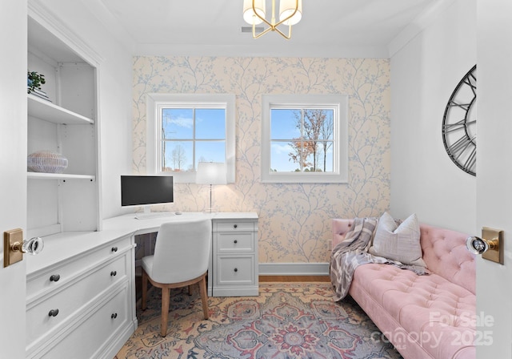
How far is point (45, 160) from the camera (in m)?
1.460
